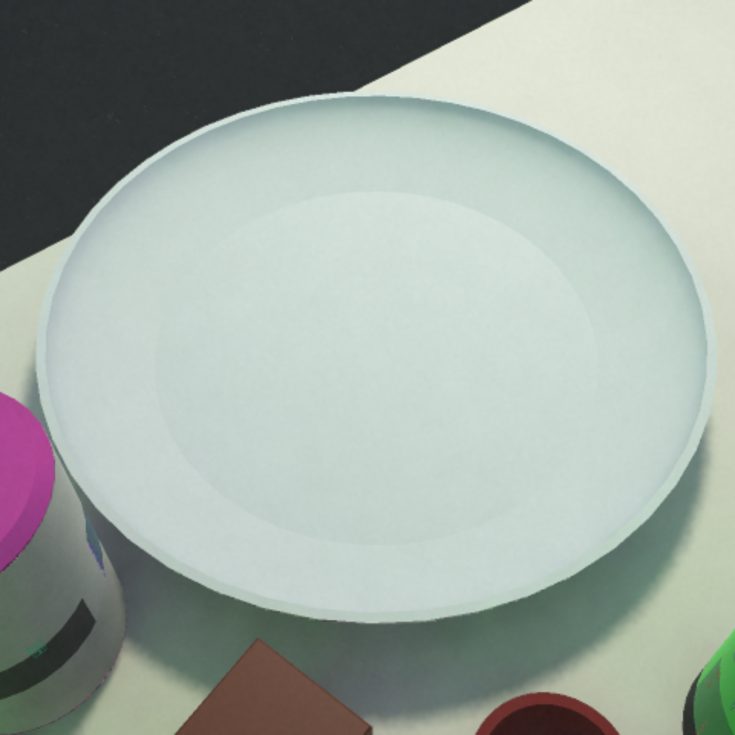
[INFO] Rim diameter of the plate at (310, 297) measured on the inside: 10.7 inches
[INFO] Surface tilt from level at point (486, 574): 32 deg
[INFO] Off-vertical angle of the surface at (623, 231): 51 deg
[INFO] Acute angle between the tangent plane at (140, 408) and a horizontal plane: 23 deg
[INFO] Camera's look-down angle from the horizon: 54 deg
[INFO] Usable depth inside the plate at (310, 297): 1.1 inches
